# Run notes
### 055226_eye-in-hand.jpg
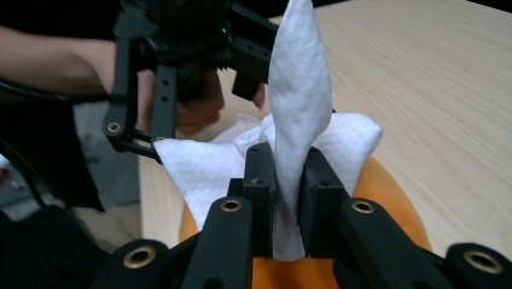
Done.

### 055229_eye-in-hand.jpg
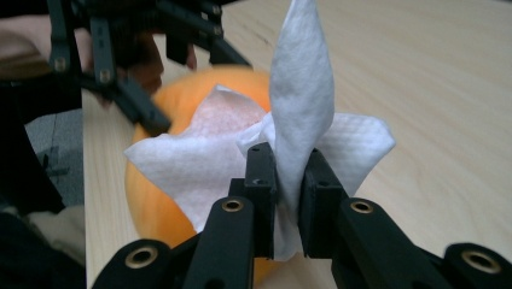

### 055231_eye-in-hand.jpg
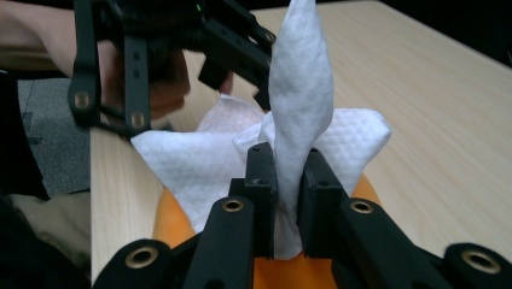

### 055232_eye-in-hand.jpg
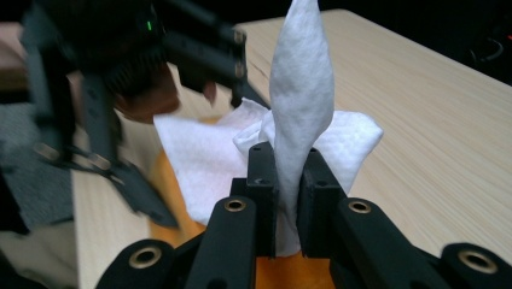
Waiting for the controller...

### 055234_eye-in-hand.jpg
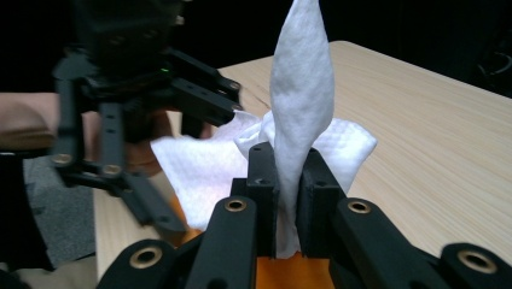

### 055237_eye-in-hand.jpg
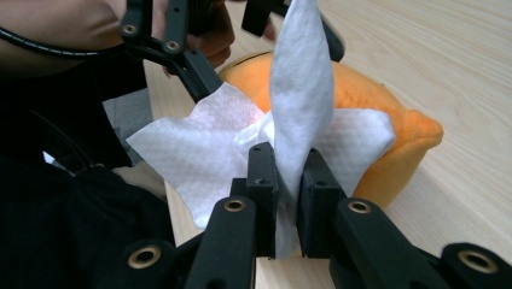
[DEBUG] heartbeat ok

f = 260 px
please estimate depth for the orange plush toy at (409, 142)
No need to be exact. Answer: 4 inches
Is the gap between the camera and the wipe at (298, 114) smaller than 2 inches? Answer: nope
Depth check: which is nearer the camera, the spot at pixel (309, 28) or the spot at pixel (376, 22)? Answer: the spot at pixel (309, 28)
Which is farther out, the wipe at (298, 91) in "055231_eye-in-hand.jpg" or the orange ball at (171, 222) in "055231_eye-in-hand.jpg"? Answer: the orange ball
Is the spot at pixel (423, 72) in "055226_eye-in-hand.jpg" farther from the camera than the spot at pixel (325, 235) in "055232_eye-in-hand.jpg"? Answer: yep
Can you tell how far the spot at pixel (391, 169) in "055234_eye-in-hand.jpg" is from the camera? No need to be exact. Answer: 12 inches
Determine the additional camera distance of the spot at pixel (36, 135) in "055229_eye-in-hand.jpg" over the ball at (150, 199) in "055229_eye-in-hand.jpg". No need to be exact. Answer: 53 inches
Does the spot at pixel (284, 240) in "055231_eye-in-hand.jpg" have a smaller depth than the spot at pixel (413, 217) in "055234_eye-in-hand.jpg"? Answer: yep
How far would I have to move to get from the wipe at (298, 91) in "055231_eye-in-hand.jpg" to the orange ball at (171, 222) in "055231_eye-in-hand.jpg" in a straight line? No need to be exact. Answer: 3 inches
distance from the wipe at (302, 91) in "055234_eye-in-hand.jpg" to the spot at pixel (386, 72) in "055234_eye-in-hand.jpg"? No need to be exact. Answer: 20 inches
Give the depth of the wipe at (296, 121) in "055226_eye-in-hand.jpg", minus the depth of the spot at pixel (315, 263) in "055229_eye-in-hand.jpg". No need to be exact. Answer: -4 inches
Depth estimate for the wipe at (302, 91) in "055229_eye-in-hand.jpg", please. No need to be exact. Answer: 3 inches
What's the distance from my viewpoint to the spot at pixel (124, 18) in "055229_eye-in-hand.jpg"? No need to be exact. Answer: 7 inches
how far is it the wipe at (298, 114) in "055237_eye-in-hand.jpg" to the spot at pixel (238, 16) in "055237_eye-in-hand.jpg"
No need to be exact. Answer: 16 inches
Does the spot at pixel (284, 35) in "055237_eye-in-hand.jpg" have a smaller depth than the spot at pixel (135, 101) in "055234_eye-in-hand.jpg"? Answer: yep
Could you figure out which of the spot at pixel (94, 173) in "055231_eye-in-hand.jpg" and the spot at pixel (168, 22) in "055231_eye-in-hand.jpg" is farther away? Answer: the spot at pixel (94, 173) in "055231_eye-in-hand.jpg"
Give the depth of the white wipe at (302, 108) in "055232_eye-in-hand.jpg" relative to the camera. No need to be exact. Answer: 3 inches
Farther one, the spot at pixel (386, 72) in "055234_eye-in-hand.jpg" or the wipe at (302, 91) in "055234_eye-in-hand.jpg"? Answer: the spot at pixel (386, 72) in "055234_eye-in-hand.jpg"
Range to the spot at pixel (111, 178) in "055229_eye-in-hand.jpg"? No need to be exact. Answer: 9 inches
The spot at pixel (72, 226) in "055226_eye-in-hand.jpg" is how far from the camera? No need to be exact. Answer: 11 inches
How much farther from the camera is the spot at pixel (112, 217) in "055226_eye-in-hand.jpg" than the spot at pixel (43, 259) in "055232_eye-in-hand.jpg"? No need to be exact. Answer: 2 inches
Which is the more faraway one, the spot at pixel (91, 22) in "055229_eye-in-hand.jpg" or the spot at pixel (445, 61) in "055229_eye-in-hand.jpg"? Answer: the spot at pixel (445, 61) in "055229_eye-in-hand.jpg"
